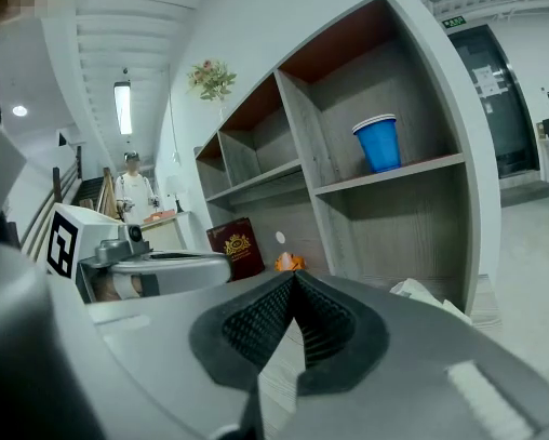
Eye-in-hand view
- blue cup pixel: (380,143)
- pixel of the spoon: Not in frame
